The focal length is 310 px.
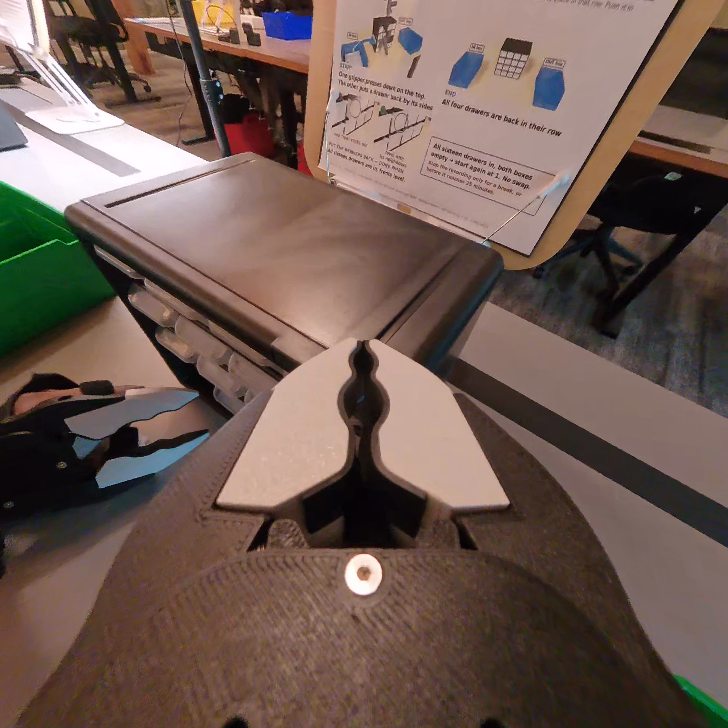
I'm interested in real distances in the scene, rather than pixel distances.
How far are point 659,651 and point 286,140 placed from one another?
2.981 metres

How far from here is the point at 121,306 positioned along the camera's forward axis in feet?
1.453

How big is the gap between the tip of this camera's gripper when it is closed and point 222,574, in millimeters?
107

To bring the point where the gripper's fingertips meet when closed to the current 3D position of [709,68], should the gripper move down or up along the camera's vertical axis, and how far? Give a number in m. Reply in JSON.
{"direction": "up", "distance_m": 1.320}

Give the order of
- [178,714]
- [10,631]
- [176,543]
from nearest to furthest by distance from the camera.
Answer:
[178,714] < [176,543] < [10,631]

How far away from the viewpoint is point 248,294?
0.164 meters

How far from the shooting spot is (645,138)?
1.044 metres

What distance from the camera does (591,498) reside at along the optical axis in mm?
328

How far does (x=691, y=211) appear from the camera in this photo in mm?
1260

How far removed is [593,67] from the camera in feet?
0.744

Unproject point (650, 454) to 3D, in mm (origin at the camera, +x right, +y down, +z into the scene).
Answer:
(343, 108, 365)

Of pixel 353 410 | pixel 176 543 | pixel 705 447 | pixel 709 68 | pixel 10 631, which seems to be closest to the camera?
pixel 176 543

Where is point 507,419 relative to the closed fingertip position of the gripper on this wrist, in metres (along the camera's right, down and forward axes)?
(0.179, 0.077, 0.235)

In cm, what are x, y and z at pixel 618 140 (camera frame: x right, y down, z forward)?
(19.8, -17.4, 23.7)

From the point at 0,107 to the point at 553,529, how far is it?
1.170 meters

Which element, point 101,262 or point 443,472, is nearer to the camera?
point 443,472

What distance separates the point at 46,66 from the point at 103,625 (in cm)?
136.3

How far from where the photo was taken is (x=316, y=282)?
175mm

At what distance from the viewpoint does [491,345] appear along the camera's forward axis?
455 millimetres

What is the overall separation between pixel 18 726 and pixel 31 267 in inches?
19.08

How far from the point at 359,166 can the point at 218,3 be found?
2796 mm

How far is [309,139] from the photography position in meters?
0.391

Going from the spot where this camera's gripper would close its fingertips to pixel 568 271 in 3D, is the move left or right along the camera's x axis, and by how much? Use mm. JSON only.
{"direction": "right", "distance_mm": 1260}

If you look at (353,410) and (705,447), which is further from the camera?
(705,447)

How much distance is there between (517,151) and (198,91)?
340.6cm

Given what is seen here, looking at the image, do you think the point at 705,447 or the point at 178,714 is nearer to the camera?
the point at 178,714

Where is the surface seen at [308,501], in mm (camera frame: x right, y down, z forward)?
(-12, 30, 66)
